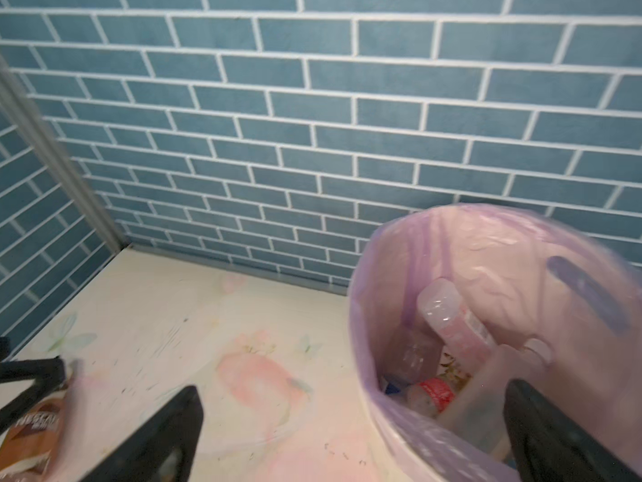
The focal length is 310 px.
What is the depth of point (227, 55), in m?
0.40
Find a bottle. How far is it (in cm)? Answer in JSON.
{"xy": [443, 309], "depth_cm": 38.4}
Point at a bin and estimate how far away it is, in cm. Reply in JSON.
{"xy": [624, 381], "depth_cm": 28.0}
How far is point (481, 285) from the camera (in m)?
0.41
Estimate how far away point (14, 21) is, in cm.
45.4
